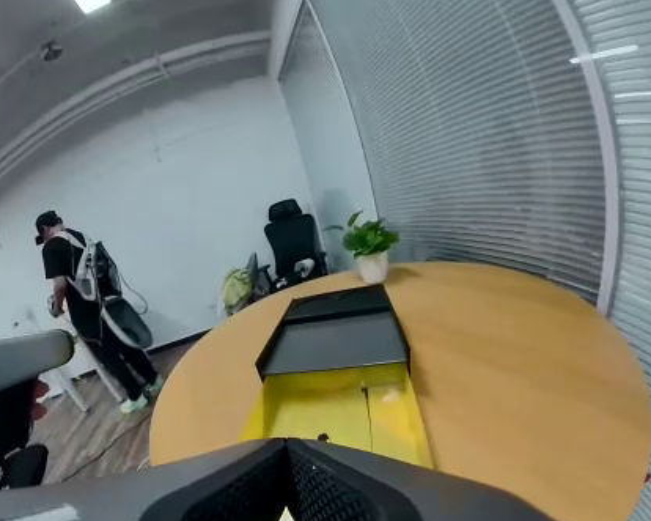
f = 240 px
> Depth reading at the tray located at (x=335, y=402)? Tell me briefly.
Roughly 0.28 metres.
> Tell me how far into the scene pixel (x=110, y=206) sits, measured from the camera. Tell me briefly.
It's 1.98 metres away.
> What's the distance to pixel (x=173, y=282) from the camera position? Tell me briefly.
Somewhere near 2.28 metres.
> If I'm looking through this camera, how far away is pixel (x=263, y=211)? Tell me briefly.
It's roughly 2.48 metres from the lens.
> How far back from pixel (x=370, y=336) is pixel (x=187, y=271) along the optical axis? Tell me briefly.
It's 1.98 metres farther away.
> From the camera, how far is pixel (x=128, y=284)? Tell me briefly.
I'd say 2.11 metres.
